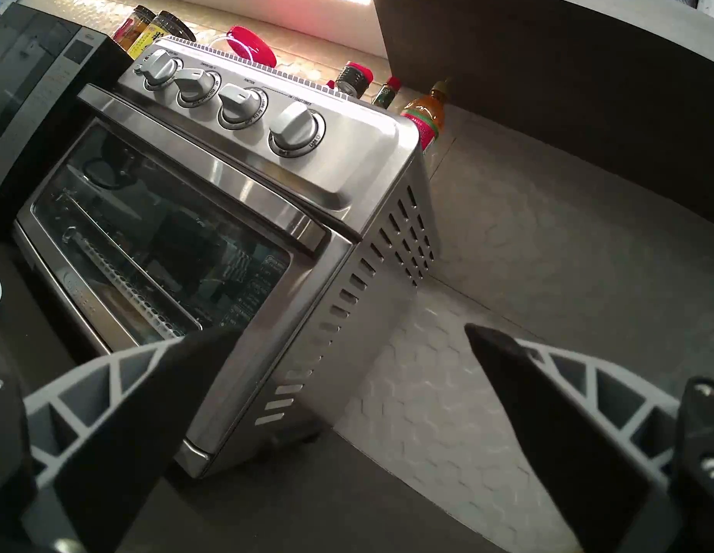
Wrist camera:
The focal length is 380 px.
So how far away from us is pixel (703, 344) in this picture? Use inches. Leave out the unit.
19.9
From the camera's viewpoint, is pixel (401, 502) closer in than pixel (110, 307)?
No.
please estimate depth for pixel (365, 355)
Use inches. Leave out the unit.
19.0
quick check: pixel (264, 437) or pixel (560, 483) closer to cam?
pixel (560, 483)
What's the range from the camera to pixel (675, 39)? Use inches. Leave out the unit.
12.6
